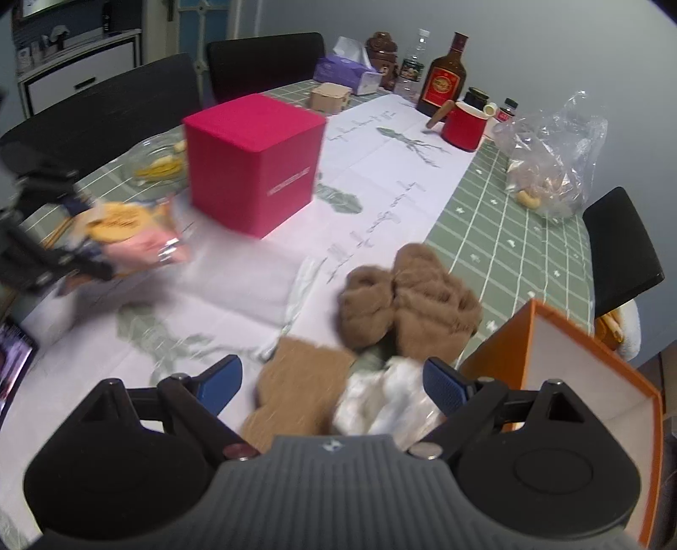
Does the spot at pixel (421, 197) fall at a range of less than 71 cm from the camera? yes
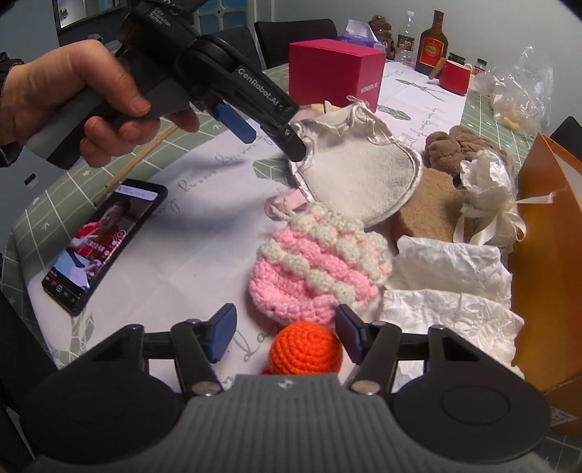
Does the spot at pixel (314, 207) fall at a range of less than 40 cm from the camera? yes
